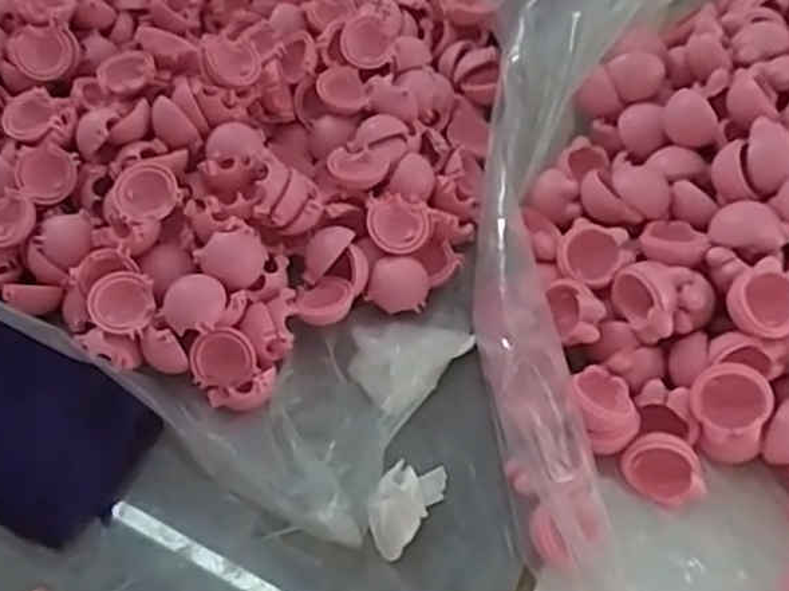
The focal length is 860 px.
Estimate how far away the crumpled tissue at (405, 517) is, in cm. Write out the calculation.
Endpoints: (444, 467), (379, 553)
True size ≈ 4.5 cm
Size in pixels = sqrt((444 - 379)^2 + (553 - 467)^2) = 108 px
Depth = focal length * true size / size in pixels = 860 * 4.5 / 108 = 35.8 cm
